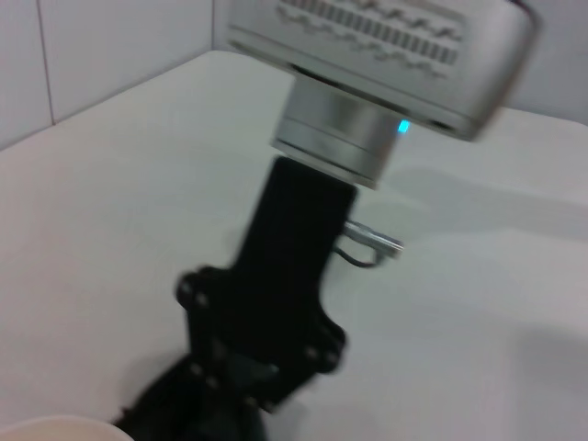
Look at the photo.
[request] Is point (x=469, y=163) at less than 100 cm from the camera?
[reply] Yep
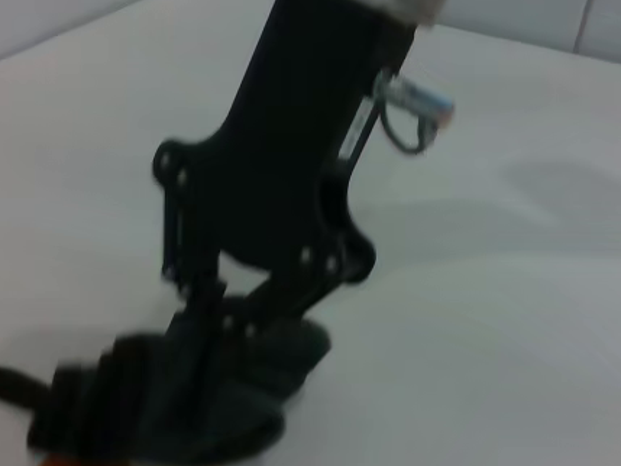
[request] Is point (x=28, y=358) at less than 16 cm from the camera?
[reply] Nope
